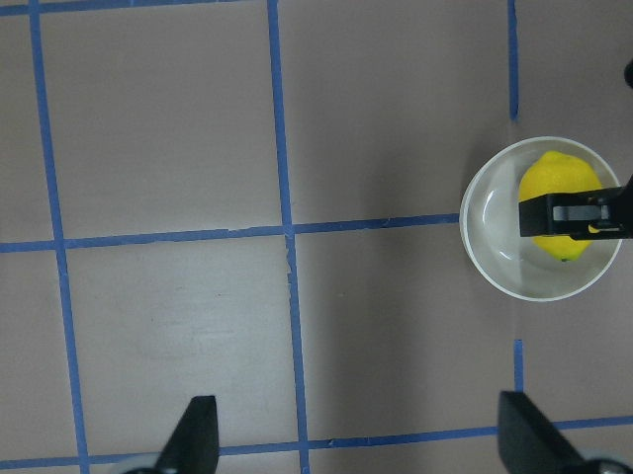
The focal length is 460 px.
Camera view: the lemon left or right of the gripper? Right
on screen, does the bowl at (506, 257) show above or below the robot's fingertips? Above
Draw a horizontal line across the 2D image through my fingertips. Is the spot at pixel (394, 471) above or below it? Below
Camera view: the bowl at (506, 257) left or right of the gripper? Right
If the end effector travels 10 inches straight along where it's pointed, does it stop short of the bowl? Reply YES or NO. YES
